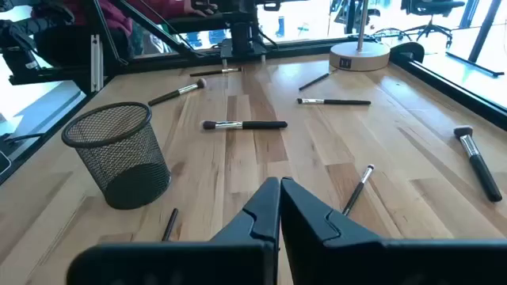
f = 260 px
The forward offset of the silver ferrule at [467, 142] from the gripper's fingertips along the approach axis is 222mm.
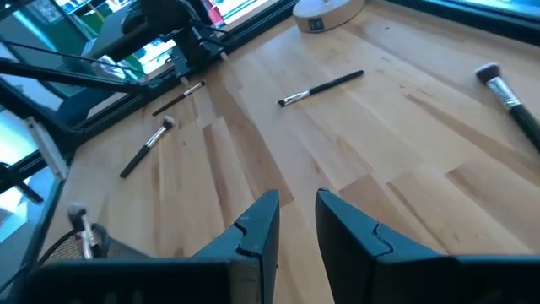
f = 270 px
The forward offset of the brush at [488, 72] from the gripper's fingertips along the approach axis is 206mm.
